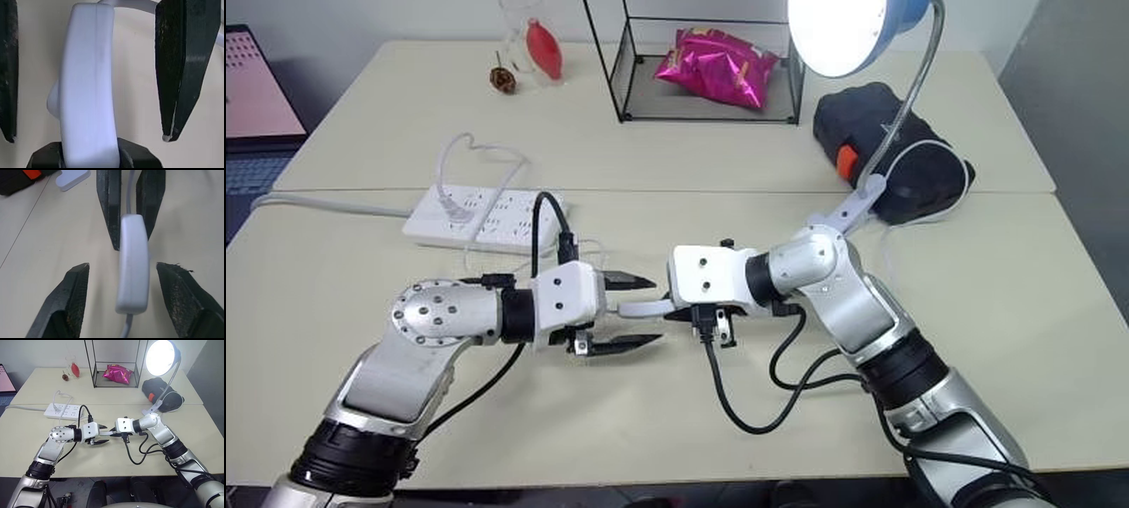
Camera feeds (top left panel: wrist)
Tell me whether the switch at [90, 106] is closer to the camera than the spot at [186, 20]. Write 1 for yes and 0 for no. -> 1
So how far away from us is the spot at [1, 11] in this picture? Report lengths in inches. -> The camera is 4.0 in from the spot at [1, 11].
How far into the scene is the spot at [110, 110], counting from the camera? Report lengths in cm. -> Depth: 8.6 cm.
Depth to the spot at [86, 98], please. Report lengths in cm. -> Estimated at 8.6 cm.
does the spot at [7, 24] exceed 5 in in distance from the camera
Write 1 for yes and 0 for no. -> 0
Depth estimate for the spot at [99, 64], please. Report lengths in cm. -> Roughly 9.2 cm from the viewpoint.
